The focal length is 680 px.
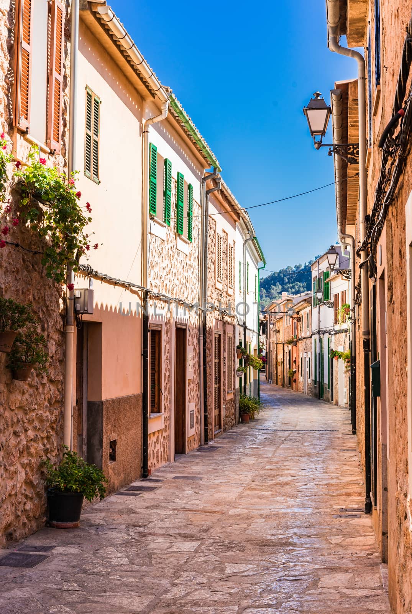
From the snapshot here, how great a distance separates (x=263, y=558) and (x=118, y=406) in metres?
3.69

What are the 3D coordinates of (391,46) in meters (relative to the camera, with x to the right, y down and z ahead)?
(1.27, -1.79, 4.68)

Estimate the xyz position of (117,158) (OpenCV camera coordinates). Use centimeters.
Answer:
(-127, -213, 977)

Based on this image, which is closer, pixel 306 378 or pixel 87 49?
pixel 87 49

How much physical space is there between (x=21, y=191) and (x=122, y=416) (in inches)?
165

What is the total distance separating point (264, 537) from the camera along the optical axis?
731cm

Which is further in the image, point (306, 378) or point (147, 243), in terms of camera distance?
point (306, 378)

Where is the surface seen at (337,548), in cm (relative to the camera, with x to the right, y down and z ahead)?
(132, 241, 681)

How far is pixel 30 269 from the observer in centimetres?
680

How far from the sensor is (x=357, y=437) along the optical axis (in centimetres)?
1539

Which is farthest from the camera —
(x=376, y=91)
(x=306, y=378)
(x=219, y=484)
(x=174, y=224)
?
(x=306, y=378)

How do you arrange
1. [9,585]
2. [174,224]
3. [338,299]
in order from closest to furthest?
[9,585], [174,224], [338,299]

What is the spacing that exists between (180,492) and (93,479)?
8.95 ft

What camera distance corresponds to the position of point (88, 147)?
8.52 metres

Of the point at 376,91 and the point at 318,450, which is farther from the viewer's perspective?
the point at 318,450

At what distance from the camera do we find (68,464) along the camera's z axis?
7414 millimetres

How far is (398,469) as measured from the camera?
4.38m

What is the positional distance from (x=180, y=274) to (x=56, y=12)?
6.91 m

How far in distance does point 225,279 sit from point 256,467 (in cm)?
803

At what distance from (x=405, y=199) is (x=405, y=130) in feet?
1.71

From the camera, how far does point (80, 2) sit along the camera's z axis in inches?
318

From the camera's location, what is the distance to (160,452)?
12.1 metres

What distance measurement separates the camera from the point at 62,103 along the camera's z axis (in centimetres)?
767
